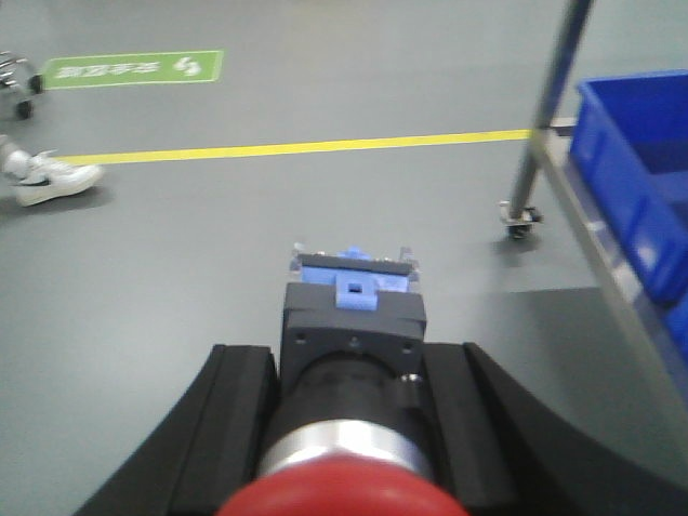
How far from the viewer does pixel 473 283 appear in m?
1.44

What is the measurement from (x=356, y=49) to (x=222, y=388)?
246.7 cm

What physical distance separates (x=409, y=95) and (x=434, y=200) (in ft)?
2.05

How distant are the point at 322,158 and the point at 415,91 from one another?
1.822 ft

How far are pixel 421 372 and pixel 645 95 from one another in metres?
1.24

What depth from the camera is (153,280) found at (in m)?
1.48

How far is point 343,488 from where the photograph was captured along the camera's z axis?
0.235 ft

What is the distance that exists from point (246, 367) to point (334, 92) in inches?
83.99

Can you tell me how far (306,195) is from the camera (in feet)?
5.60

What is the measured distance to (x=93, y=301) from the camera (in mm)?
1440

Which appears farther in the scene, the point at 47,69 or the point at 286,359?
the point at 47,69

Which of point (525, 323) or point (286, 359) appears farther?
point (525, 323)

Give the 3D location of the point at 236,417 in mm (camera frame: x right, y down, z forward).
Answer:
(-19, 28, 95)

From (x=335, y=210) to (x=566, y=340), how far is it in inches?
29.33

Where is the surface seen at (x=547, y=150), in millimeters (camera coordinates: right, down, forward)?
(456, -240, 1198)

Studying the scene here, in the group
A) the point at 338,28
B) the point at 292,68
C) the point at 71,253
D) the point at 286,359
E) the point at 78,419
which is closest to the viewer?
the point at 286,359

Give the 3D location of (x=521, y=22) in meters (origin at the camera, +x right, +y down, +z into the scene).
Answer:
(0.837, -1.113, 2.507)

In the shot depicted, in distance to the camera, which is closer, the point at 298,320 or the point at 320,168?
the point at 298,320

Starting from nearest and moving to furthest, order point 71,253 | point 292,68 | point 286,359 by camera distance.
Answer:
point 286,359 → point 71,253 → point 292,68

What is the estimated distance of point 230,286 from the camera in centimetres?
145.9

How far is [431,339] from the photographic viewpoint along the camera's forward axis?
4.225 feet

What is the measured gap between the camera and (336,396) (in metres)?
0.10

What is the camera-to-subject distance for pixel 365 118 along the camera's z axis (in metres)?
2.00
